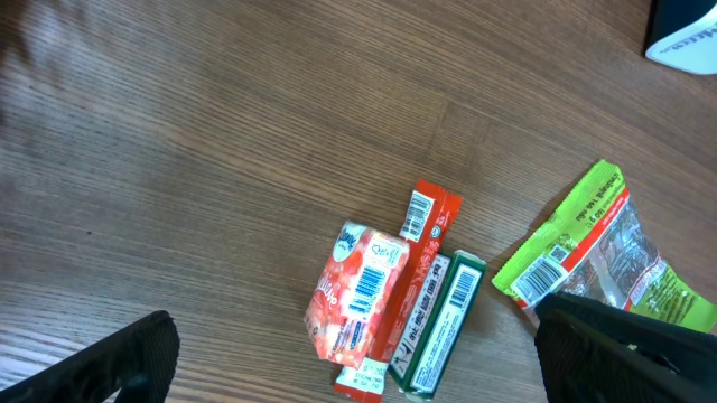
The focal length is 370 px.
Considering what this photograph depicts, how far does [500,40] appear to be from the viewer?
26.5cm

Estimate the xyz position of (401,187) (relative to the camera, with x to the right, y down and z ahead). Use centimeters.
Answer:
(2.9, -1.0, 25.0)

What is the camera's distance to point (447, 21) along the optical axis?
25.3 cm

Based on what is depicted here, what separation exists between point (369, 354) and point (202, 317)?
109 millimetres

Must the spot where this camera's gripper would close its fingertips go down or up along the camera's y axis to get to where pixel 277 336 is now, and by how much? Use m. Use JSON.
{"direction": "down", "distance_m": 0.053}

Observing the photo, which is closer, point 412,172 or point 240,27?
point 240,27

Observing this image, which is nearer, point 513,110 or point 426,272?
point 426,272

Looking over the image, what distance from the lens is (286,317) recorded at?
234 mm

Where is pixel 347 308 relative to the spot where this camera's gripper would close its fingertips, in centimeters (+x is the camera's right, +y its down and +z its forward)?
(-0.5, 2.1, 9.4)

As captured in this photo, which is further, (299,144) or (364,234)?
(299,144)

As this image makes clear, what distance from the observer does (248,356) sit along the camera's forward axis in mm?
229

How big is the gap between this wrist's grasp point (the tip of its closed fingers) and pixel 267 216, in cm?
14.6

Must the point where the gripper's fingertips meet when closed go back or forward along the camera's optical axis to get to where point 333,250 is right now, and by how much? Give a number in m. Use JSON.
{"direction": "forward", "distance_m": 0.131}

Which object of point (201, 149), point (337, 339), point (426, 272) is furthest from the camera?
point (426, 272)

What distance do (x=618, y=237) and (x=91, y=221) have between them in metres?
0.379

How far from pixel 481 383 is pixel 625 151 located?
22.6 cm

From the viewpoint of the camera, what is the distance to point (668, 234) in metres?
0.322

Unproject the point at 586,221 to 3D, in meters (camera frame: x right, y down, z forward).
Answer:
(0.181, 0.015, 0.287)

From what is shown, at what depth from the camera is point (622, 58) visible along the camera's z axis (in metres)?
0.297

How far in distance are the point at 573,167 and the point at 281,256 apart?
0.776 feet

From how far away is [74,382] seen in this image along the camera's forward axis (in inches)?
2.45

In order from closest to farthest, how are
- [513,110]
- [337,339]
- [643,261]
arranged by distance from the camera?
1. [337,339]
2. [513,110]
3. [643,261]

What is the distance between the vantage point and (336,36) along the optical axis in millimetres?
233

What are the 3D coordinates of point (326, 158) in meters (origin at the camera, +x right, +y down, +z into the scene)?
(-0.021, -0.028, 0.235)

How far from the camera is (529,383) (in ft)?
0.954

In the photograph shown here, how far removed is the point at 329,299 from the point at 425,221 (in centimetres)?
8.7
